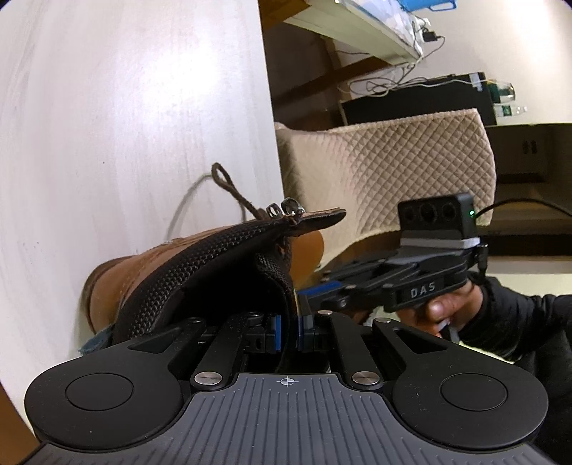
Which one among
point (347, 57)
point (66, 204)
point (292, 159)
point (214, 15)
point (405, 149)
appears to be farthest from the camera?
point (347, 57)

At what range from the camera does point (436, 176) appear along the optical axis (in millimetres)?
826

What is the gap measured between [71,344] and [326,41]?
206.7 cm

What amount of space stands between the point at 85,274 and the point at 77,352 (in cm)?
7.0

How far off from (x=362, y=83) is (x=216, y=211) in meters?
1.390

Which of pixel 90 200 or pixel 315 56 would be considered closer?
pixel 90 200

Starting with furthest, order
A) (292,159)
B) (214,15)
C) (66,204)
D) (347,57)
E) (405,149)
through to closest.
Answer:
(347,57) → (405,149) → (292,159) → (214,15) → (66,204)

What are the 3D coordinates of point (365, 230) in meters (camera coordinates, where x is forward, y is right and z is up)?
(0.987, 0.306, 0.022)

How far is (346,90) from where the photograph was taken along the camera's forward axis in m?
1.370

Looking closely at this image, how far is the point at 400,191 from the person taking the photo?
0.913 m

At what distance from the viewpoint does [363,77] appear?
1255 millimetres

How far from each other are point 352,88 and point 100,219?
151.5 centimetres

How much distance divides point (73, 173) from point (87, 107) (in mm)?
65

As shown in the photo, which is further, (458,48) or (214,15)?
(458,48)

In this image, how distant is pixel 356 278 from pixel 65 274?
25.0 centimetres

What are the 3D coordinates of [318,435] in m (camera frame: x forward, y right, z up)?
(0.041, 0.006, -0.038)

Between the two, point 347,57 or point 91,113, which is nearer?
point 91,113

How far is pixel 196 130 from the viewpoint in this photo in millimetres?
260

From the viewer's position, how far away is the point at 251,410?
48 millimetres

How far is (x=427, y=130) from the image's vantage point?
30.91 inches

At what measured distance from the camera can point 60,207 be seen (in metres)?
0.170

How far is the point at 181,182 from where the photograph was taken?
0.832 feet

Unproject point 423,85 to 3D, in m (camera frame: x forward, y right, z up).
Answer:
(1.093, 0.718, 0.783)
